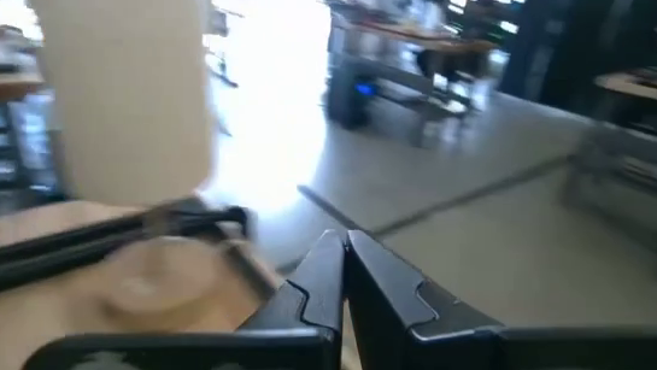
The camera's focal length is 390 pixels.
### Point x=306, y=199 is how far from the camera?
Options: 1.18 meters | 2.39 meters | 4.84 meters | 9.82 meters
2.39 meters

### Point x=254, y=198 is how far from the camera?
Options: 3.75 meters | 1.47 meters | 2.35 meters
2.35 meters

### Point x=57, y=272 is how far from the camera?
Options: 0.49 meters | 1.98 meters | 3.98 meters | 0.98 meters
0.49 meters

### Point x=301, y=206 is how far from the camera?
Options: 2.32 meters | 4.86 meters
2.32 meters

### Point x=467, y=259 is how far from the camera?
Options: 0.98 meters | 0.48 meters | 2.01 meters
2.01 meters

### Point x=270, y=72 is how far from the camera?
Options: 10.21 meters | 4.72 meters
4.72 meters

### What is the depth value of point x=524, y=262?
Options: 0.97 meters | 2.04 meters
2.04 meters

### distance from point x=306, y=199 to point x=270, y=72?
Options: 4.15 meters | 2.81 meters
2.81 meters

